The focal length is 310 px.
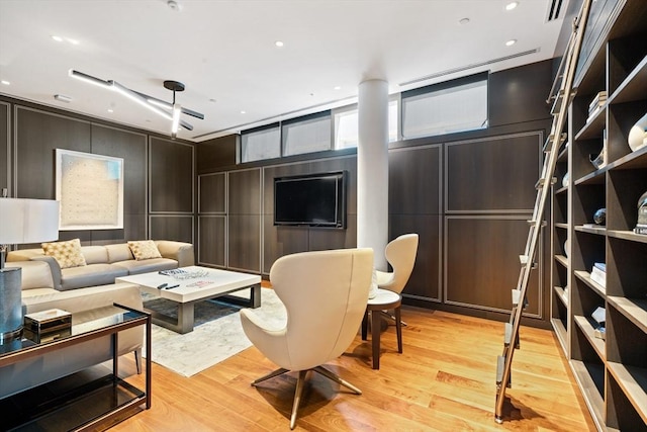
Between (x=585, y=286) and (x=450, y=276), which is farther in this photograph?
(x=450, y=276)

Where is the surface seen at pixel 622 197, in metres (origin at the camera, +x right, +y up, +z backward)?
(1.53, 0.09, -1.59)

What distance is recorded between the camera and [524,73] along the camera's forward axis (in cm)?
350

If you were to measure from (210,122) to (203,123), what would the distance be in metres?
0.18

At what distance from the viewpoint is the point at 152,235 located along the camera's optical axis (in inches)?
247

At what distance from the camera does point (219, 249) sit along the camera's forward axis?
6.67m

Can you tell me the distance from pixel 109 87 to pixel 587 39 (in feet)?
14.1

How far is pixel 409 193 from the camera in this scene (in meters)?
4.21

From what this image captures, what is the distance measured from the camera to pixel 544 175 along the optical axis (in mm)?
1993

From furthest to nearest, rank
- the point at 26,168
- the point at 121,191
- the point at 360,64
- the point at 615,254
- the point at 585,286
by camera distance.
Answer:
the point at 121,191 → the point at 26,168 → the point at 360,64 → the point at 585,286 → the point at 615,254

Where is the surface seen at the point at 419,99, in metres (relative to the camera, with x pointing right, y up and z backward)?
(1.31, 1.60, -4.27)

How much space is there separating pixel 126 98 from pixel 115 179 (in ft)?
5.82

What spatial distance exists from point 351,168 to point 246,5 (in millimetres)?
2671

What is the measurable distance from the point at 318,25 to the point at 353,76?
106 cm

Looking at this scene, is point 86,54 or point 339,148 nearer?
point 86,54

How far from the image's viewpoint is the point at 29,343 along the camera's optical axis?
154 centimetres

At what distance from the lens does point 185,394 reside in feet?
6.98

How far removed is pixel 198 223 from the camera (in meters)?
7.09

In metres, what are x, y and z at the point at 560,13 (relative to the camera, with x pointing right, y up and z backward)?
(2.00, 1.70, -2.61)

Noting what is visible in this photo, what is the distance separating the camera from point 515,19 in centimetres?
272

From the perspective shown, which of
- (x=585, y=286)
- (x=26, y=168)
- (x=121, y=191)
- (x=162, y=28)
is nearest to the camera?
(x=585, y=286)

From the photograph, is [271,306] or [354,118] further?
[354,118]

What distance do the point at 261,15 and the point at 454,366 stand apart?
3.37m
